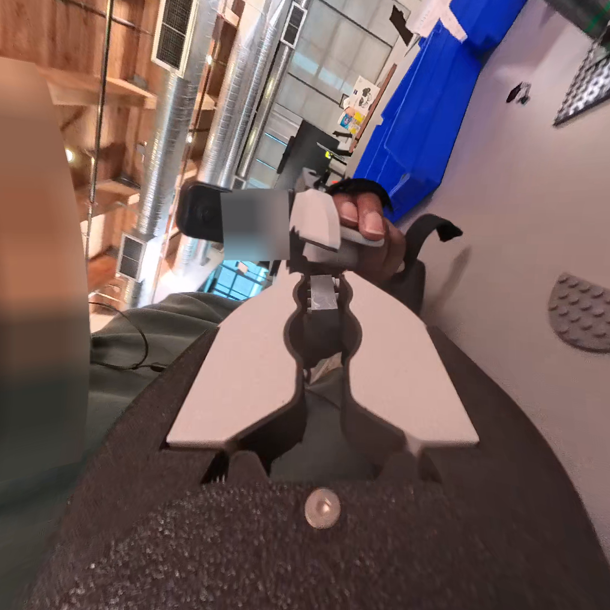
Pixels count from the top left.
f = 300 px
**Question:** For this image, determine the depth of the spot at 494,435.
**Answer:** It's about 63 mm away.

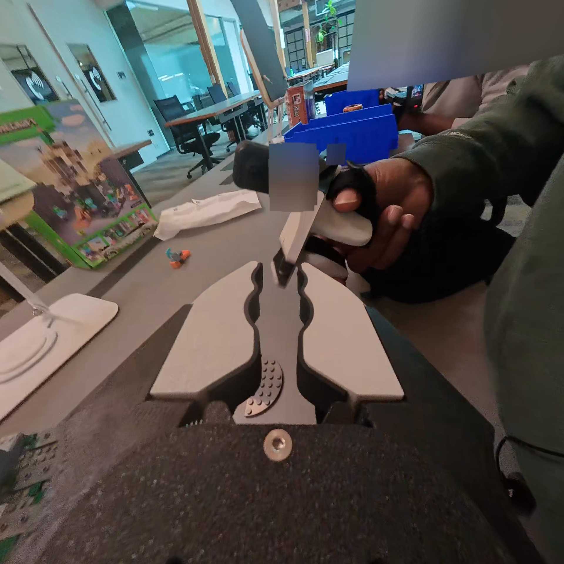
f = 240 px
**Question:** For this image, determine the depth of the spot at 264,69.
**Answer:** It's about 893 mm away.

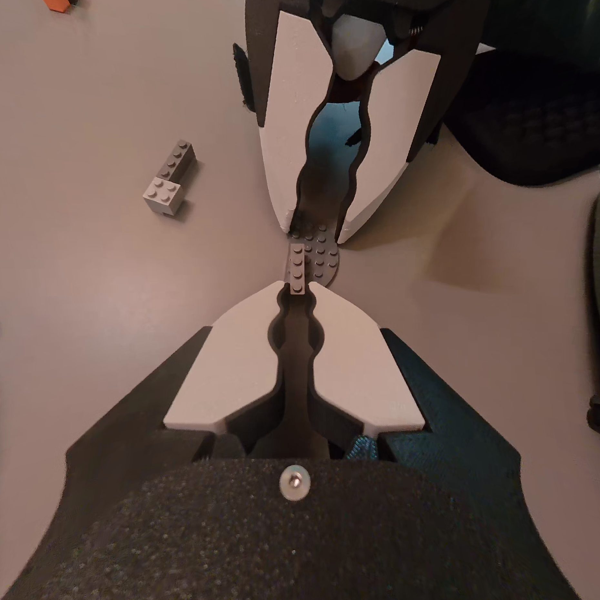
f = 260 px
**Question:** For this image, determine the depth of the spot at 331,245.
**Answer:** It's about 169 mm away.

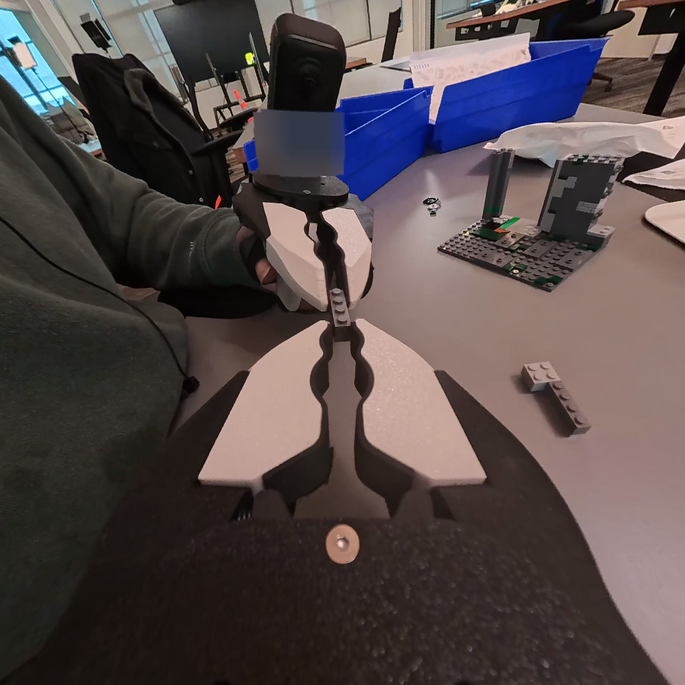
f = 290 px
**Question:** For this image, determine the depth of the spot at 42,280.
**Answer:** It's about 193 mm away.

